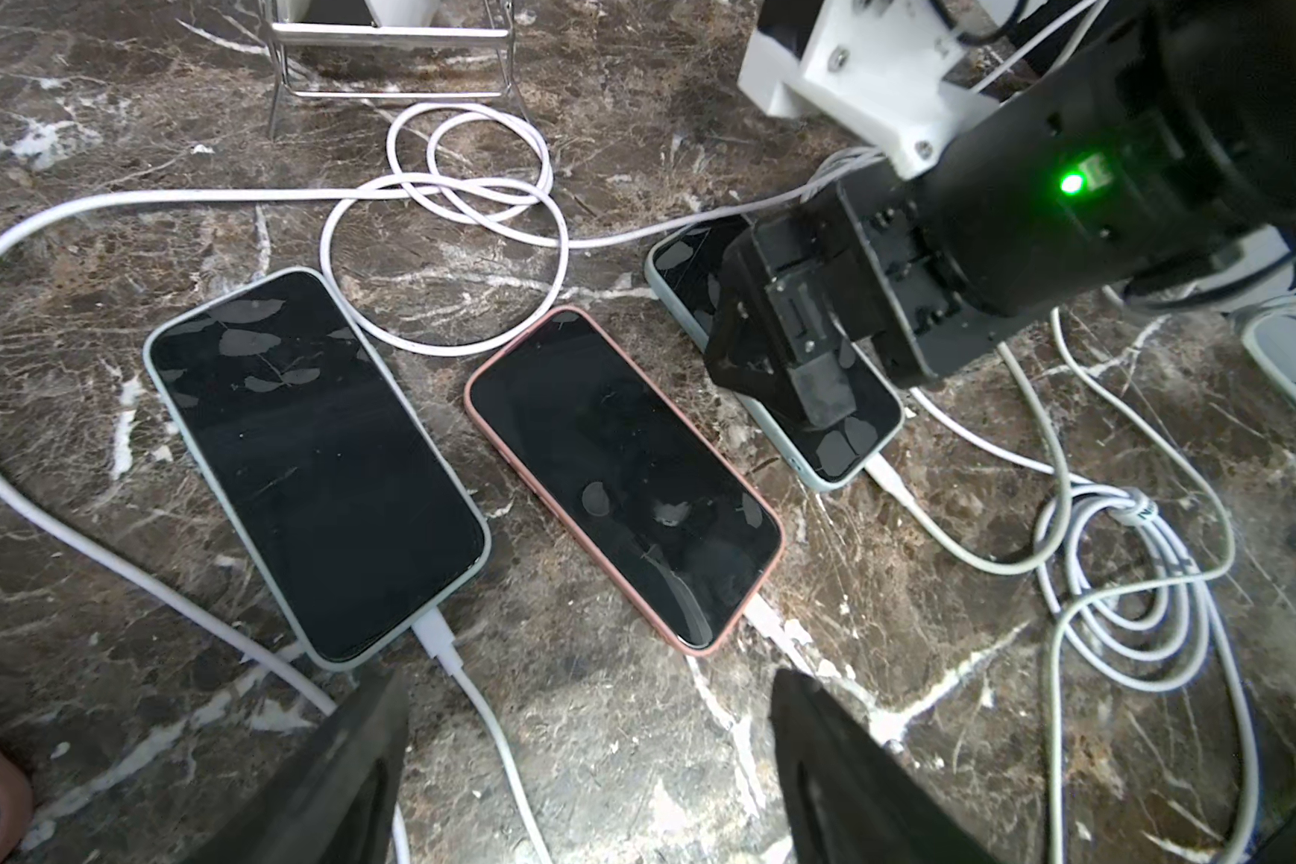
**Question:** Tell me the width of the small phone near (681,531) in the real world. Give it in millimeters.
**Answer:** Approximately 74 millimeters.

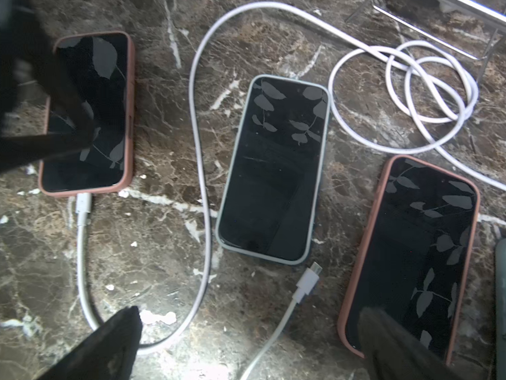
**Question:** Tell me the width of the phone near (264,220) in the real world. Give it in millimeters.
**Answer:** Approximately 73 millimeters.

